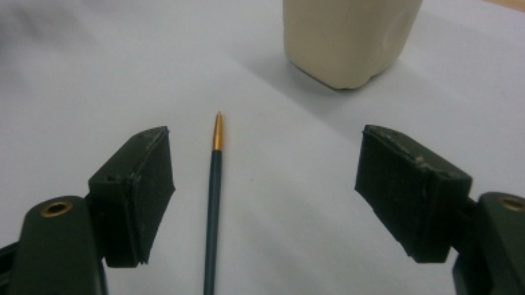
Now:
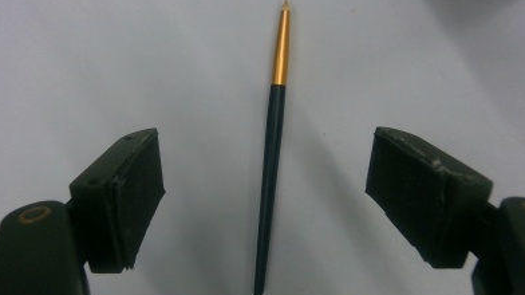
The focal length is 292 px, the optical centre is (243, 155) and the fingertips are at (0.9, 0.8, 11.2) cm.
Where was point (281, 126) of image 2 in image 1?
[221, 176]
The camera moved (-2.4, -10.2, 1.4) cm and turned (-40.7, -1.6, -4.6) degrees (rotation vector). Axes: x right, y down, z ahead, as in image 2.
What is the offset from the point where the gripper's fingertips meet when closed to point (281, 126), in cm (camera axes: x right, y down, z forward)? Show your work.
In image 1: (221, 176)
Lens distortion: small
Without the rotation = (221, 176) rotated by (40.7, 1.6, 4.6) degrees = (233, -64)
Disparity in y = -64 - 126 = -190 px
Pixels from centre = -64 - 155 = -219 px
Depth = (focal length * move down - pixels from centre * move ahead) / disparity = (292 * (-10.2) - (-219) * 1.4) / (-190) = (-2978.4 - (-306.6)) / (-190) = -2671.8 / (-190) = 14.1 cm
Right of the camera = (x - centre x) * depth / focal length = (281 - 243) * 14.1 / 292 = 1.8 cm
Down from the camera = (y - centre y) * depth / focal length = (126 - 155) * 14.1 / 292 = -1.4 cm
Offset = (right, down, depth) - fingertips = (1.8, -1.4, 14.1) - (0.9, 0.8, 11.2) = (0.9, -2.2, 2.9) cm
Between the fingers? no
